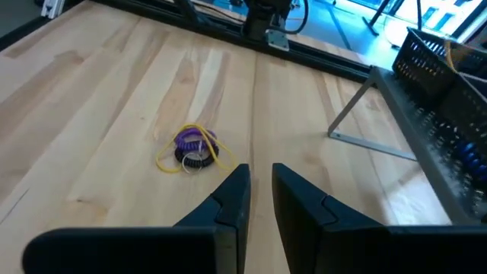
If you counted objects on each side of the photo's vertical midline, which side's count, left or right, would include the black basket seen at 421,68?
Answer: right
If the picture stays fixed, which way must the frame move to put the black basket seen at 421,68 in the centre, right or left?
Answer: right
